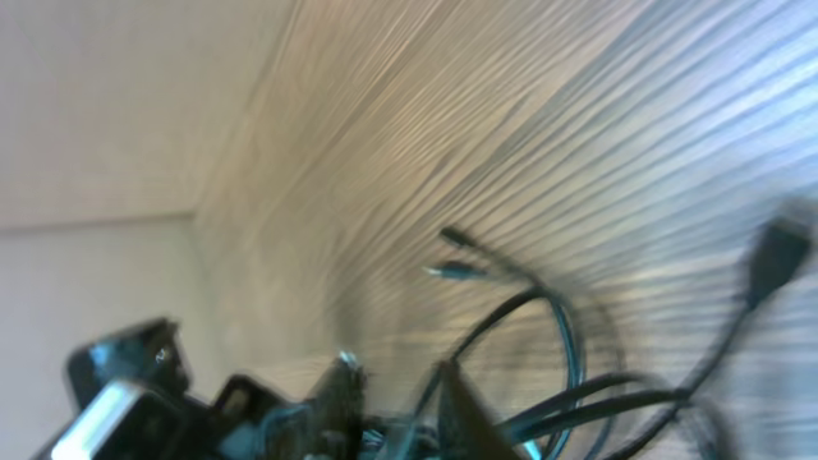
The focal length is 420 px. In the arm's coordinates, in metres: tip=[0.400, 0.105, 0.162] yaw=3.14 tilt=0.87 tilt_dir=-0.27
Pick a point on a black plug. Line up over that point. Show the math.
Black plug: pixel (780, 254)
Going straight down, the gripper lands at: (667, 250)
Offset right in the image ≈ 0.041 m
Offset up in the image ≈ 0.007 m
Image right, in the arm's axes = (cos(yaw), sin(yaw)) = (cos(3.14), sin(3.14)) = (-1.000, 0.002)
Image up, in the arm's axes = (-sin(yaw), cos(yaw)) = (-0.002, -1.000)
Move = offset right · image right + offset up · image up = 0.041 · (-1.000, 0.002) + 0.007 · (-0.002, -1.000) = (-0.041, -0.007) m
Target = tip + move = (0.400, 0.105) + (-0.041, -0.007) = (0.359, 0.098) m
Distance to move = √((-0.041)² + (-0.007)²) = 0.042 m
Lined up to begin with (within 0.02 m)? 0.042 ≥ 0.02, so no
